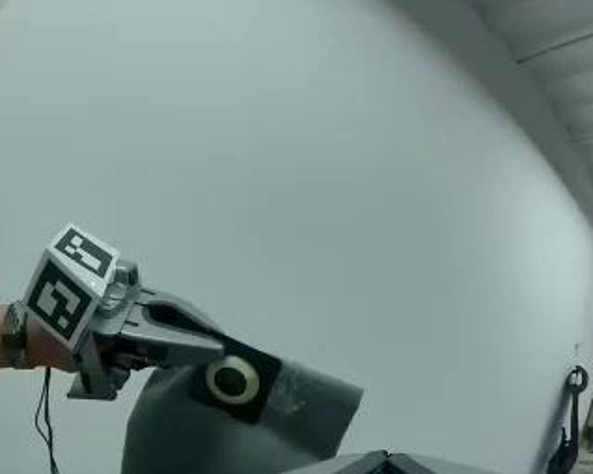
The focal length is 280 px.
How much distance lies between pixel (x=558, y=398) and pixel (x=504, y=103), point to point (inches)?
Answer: roughly 71.7 inches
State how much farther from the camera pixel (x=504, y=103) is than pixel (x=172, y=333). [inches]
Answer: roughly 28.1 inches
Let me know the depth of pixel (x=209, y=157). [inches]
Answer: roughly 25.0 inches
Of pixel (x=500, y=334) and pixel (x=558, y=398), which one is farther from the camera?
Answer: pixel (x=558, y=398)
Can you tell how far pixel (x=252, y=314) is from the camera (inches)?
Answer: roughly 24.6 inches
